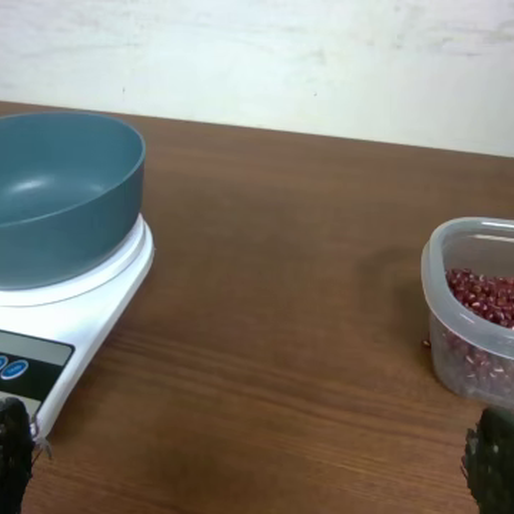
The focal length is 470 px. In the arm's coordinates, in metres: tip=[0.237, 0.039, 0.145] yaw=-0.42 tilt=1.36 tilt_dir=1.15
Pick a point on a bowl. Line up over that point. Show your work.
Bowl: pixel (17, 193)
Going straight down, the gripper lands: below the image
Offset right in the image ≈ -0.198 m
Offset up in the image ≈ 0.282 m
Image right, in the arm's axes = (cos(yaw), sin(yaw)) = (cos(-0.42), sin(-0.42)) = (0.913, -0.408)
Image up, in the arm's axes = (-sin(yaw), cos(yaw)) = (0.408, 0.913)
Move = offset right * image right + offset up * image up = -0.198 * (0.913, -0.408) + 0.282 * (0.408, 0.913) = (-0.066, 0.338) m
Goal = tip + move = (0.237, 0.039) + (-0.066, 0.338) = (0.171, 0.377) m
Distance to move = sqrt((-0.066)^2 + 0.338^2) = 0.344 m
Lined up to begin with (within 0.02 m)? 0.344 >= 0.02, so no
